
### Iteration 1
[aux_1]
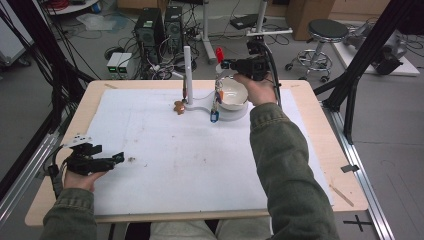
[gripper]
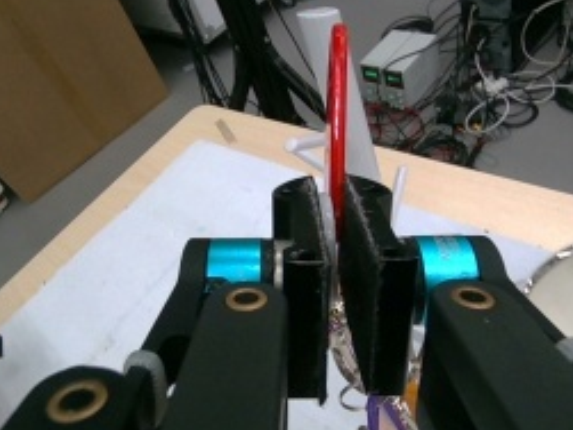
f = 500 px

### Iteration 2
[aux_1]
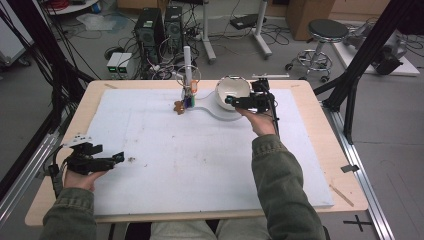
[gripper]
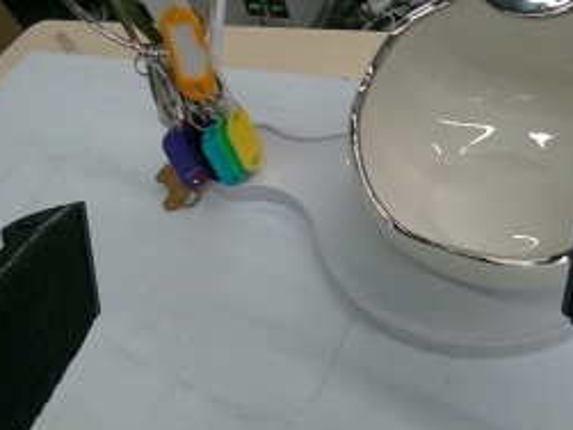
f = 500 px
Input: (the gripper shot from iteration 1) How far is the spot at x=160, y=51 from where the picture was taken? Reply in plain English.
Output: About 235.1 centimeters.
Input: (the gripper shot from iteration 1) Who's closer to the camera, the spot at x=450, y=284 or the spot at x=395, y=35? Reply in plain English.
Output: That would be the spot at x=450, y=284.
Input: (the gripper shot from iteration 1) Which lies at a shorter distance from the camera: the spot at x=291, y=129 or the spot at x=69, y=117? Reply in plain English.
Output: It looks like the spot at x=291, y=129 is nearer.
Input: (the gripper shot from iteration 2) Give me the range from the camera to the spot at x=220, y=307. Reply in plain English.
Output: Somewhere near 28.9 centimeters.
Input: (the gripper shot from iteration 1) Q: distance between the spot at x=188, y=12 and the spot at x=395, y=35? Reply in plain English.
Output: Just about 71.1 centimeters.
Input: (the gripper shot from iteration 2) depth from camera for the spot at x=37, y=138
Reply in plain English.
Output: 44.3 centimeters, roughly.
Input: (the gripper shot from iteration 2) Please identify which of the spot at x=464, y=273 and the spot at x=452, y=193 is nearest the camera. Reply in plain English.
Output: Should be the spot at x=464, y=273.
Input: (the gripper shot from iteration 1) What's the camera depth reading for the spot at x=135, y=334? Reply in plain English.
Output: Approximately 47.3 centimeters.
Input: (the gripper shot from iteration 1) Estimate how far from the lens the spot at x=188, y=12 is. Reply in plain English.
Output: About 119.8 centimeters from the camera.
